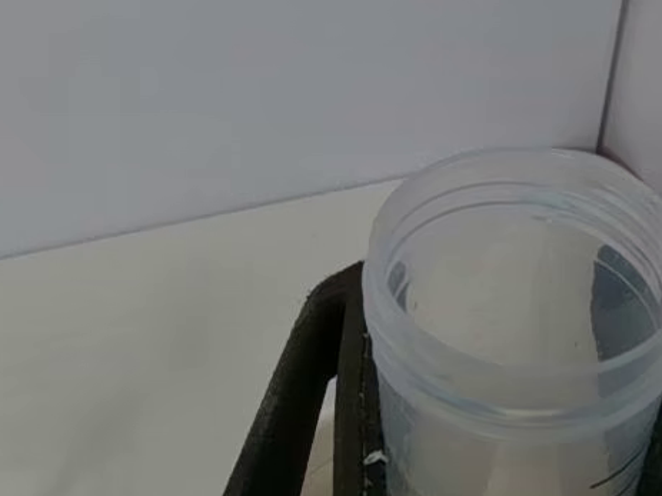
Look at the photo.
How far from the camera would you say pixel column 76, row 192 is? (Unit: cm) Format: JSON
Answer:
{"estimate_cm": 28.6}
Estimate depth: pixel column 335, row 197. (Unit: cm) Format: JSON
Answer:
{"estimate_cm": 30.5}
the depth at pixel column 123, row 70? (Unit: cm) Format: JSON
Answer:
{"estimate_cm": 25.8}
